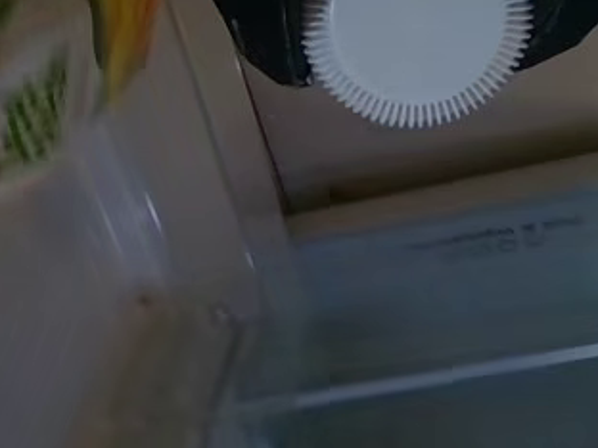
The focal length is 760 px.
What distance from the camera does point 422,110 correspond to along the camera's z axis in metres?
0.089

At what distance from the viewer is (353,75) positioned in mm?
88

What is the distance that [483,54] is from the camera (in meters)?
0.086

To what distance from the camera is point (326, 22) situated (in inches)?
3.34

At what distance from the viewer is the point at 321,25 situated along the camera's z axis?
0.279 ft

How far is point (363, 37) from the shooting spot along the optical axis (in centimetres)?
8.5

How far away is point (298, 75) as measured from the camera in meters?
0.093
